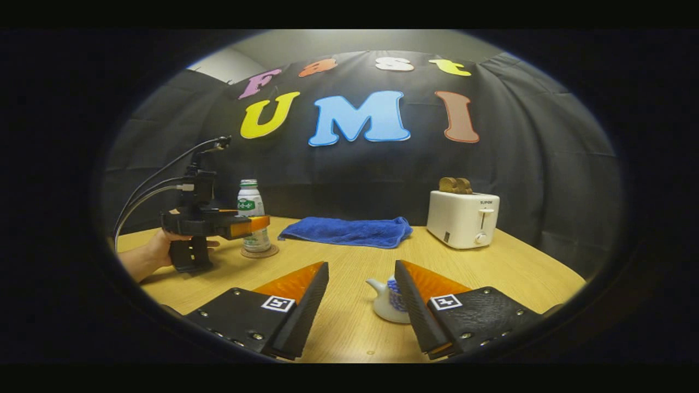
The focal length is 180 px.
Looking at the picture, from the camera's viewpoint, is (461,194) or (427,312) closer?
(427,312)

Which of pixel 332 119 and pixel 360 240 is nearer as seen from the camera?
pixel 360 240

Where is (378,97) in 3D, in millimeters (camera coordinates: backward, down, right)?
(-549, -456, 104)

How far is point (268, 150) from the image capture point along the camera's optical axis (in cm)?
67.8

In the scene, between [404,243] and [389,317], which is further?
[404,243]

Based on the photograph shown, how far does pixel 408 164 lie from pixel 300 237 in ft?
1.421

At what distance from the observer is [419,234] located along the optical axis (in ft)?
1.594

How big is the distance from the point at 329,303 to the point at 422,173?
516mm

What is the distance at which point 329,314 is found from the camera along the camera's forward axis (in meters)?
0.170

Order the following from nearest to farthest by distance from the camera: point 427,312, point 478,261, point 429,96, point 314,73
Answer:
1. point 427,312
2. point 478,261
3. point 429,96
4. point 314,73

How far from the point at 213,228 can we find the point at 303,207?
1.542 feet

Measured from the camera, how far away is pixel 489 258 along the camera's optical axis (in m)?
0.268

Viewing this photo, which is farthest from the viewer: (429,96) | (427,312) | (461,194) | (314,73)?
(314,73)

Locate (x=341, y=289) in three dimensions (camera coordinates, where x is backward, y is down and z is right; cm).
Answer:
(-22.8, 15.0, -1.5)

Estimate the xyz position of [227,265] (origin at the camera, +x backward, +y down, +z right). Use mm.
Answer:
(-254, 143, -244)

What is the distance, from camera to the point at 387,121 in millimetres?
549

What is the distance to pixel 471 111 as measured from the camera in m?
0.457

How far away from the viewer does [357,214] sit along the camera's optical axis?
0.620 metres

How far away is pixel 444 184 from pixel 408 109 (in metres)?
0.343

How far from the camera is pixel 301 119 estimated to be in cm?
63.4

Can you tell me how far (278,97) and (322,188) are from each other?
57.6 cm

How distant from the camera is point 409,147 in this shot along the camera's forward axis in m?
0.541

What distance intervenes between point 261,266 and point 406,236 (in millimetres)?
365
